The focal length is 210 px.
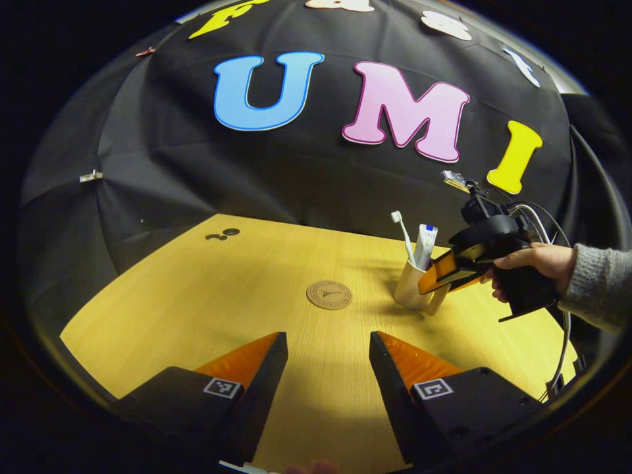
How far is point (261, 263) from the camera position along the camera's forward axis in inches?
18.56

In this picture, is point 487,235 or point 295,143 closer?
point 487,235

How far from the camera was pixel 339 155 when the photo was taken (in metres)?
0.557

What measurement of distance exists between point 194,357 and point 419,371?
0.277m

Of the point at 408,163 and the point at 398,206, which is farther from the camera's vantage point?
the point at 398,206

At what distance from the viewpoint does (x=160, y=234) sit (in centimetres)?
62.8

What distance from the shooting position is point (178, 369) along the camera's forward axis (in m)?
0.071

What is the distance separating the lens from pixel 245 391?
7.3 cm

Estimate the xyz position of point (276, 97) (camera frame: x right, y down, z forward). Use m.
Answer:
(-0.115, -0.438, 0.455)

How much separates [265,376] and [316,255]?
454 millimetres

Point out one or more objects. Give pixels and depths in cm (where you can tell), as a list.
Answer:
- coaster (329,295): 38.8 cm
- grey sleeve (604,289)
- cup (409,293): 36.1 cm

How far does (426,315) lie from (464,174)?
0.504m

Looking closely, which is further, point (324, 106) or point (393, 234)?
point (393, 234)

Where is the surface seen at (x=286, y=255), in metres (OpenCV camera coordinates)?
(-0.074, 0.051, 0.524)

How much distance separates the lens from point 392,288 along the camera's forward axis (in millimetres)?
431

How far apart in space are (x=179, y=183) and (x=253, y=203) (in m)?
0.293

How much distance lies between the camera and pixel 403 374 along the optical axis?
0.083 meters

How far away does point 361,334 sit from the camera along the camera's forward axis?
0.972 feet
